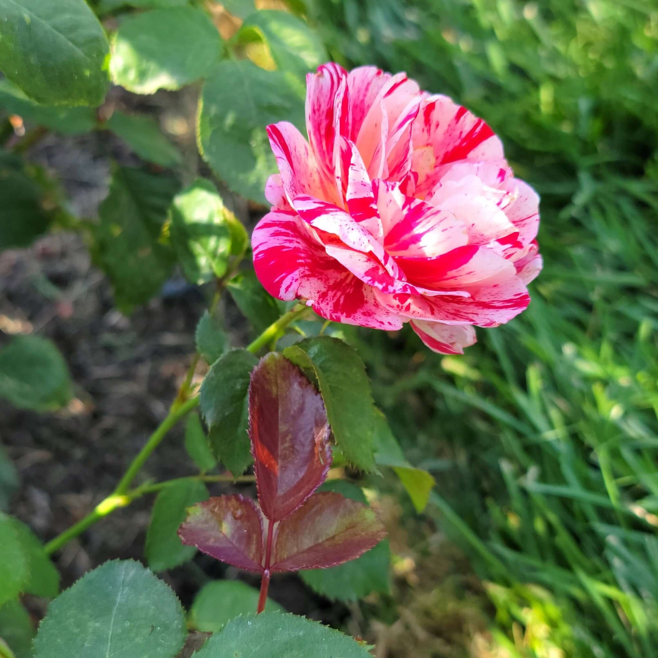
[INFO] camera-nearest of the young red leaflet at <286, 436> and the flower stem at <155, 441>: the young red leaflet
[INFO] far object the red and white petal at <465, 308> vs pixel <165, 510>: pixel <165, 510>
[INFO] camera depth of the outer petal at <313, 275>: 20.2 cm
